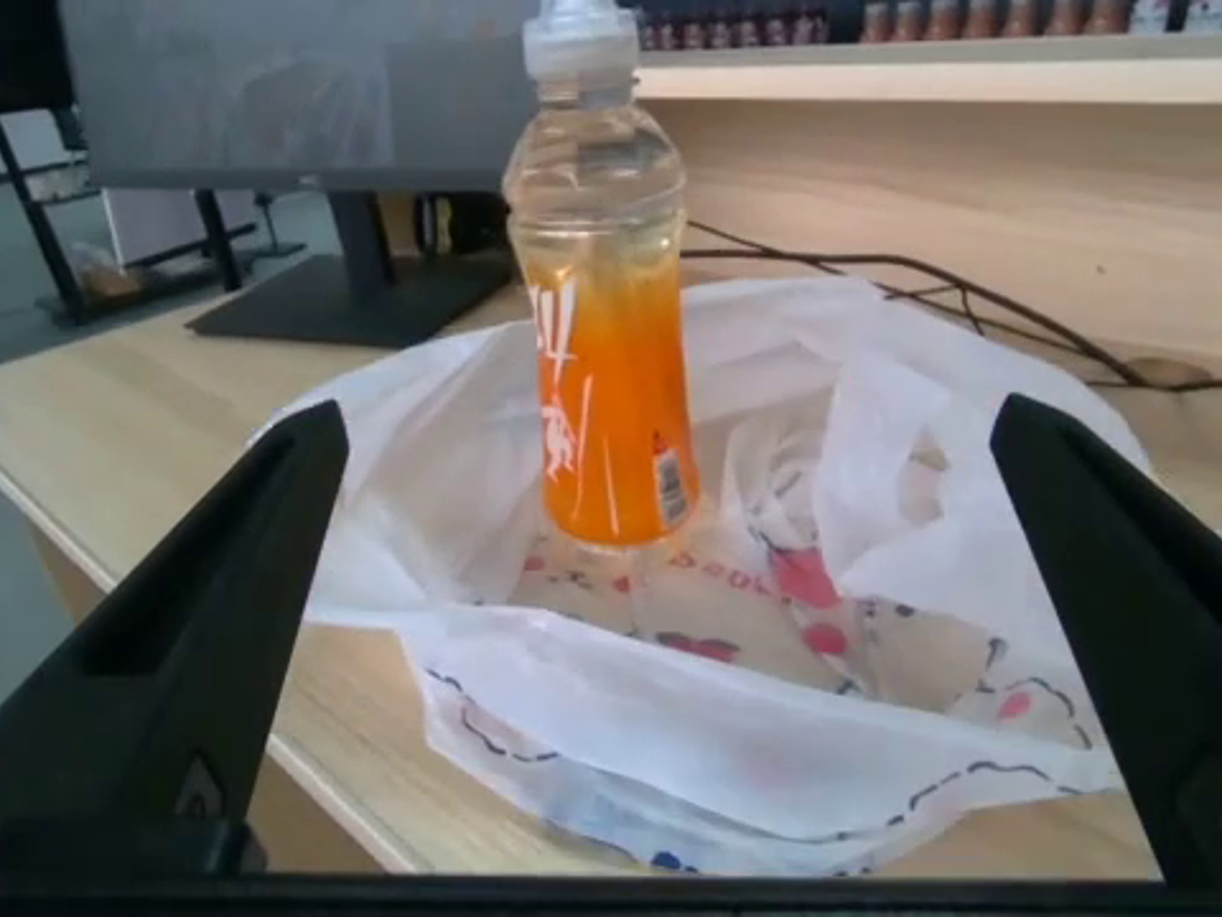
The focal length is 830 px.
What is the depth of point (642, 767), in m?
0.247
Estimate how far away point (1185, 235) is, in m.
0.475
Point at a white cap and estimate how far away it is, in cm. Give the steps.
Pixel: (581, 44)
Edge pixels: (525, 40), (635, 40)
Size in the image = 635 − 525 = 110 px
Actual size ≈ 3.7 cm
Depth = focal length × actual size / size in the image = 830 × 3.7 / 110 = 27.9 cm
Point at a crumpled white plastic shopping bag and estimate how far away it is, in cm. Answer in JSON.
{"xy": [897, 739], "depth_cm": 22.9}
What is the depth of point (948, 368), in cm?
33.8
